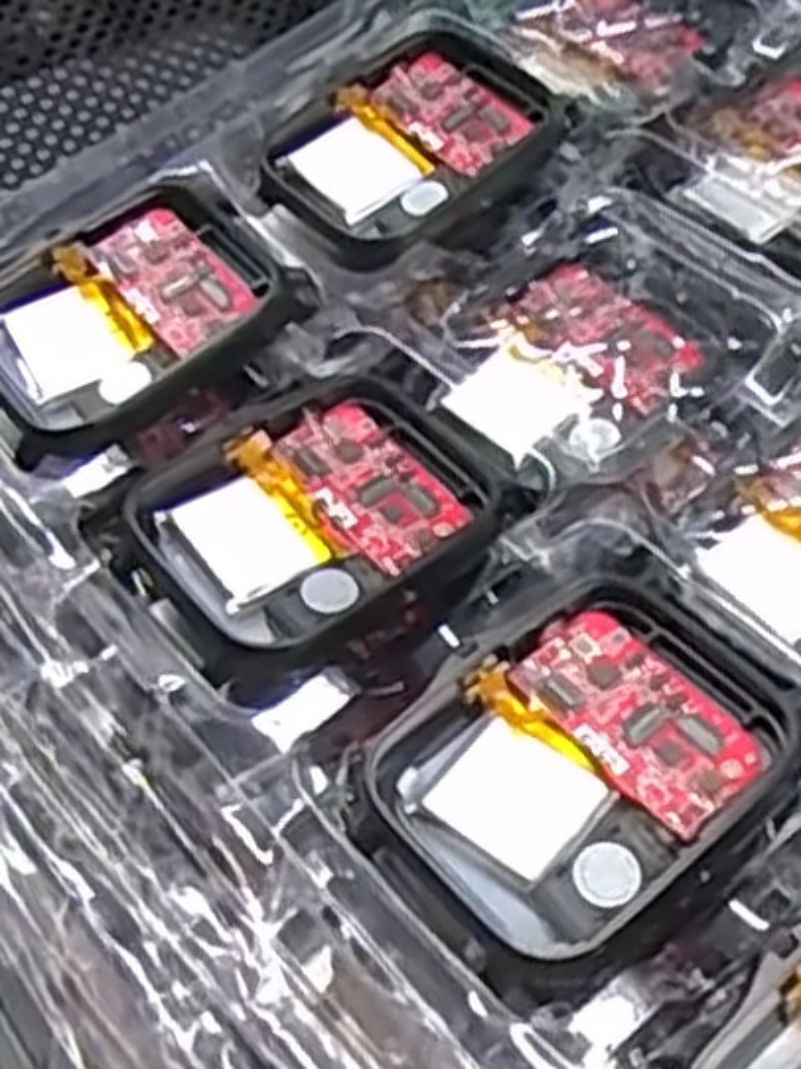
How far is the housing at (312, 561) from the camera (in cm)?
18.3
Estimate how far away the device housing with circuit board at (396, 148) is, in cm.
22.4
